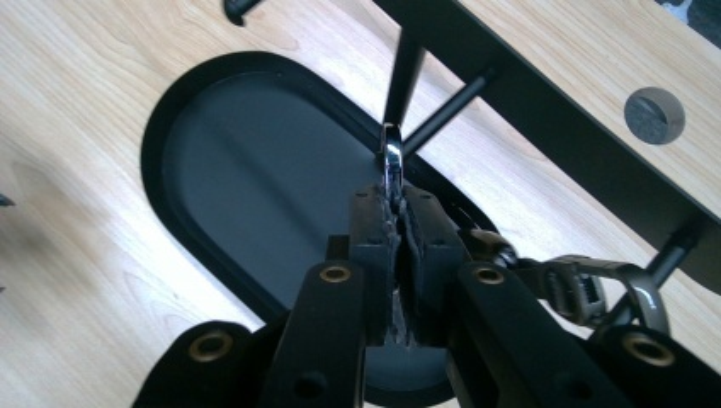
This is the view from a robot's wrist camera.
From where the camera sits, does the spot at (101, 45) lie nearer than the spot at (385, 274)? Reply YES or NO.
=> NO
depth from camera for the spot at (313, 175)
A rough figure will do. Spell it out.
=> Twenty-nine centimetres
Need depth of the spot at (261, 354) from the camera. A rough figure will do. Spell it out.
=> Six centimetres
How far away does the spot at (650, 77) sit from the point where this was shot? A rough figure will do. Spell it out.
=> Thirty-one centimetres
